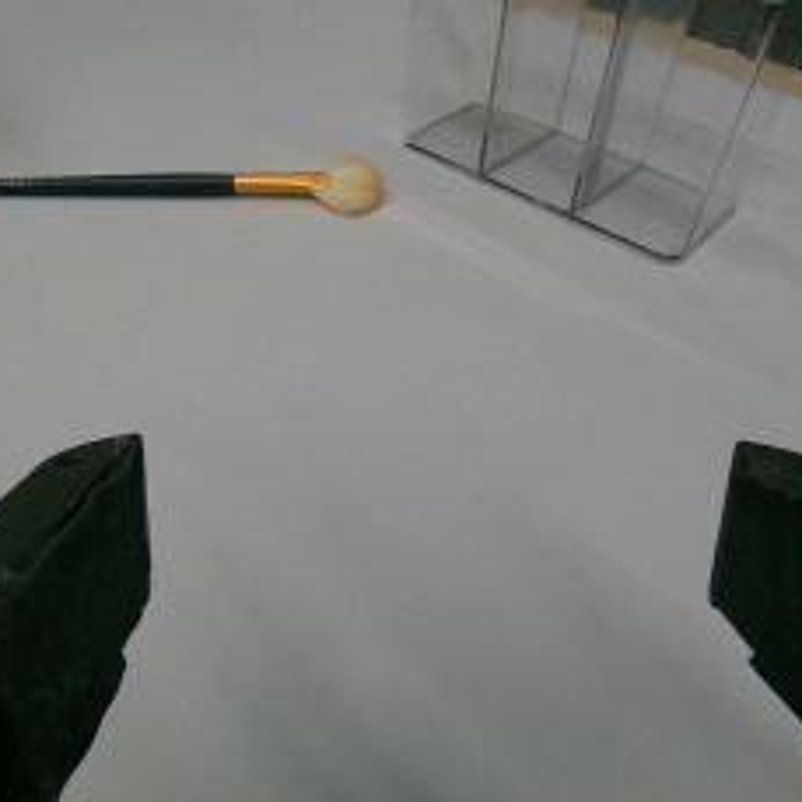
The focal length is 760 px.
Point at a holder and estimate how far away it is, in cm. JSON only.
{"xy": [590, 99], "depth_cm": 25.5}
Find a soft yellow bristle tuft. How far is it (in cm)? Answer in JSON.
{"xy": [355, 190], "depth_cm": 28.2}
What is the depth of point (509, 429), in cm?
20.8
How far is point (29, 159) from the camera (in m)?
0.31
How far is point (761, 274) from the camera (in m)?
0.26
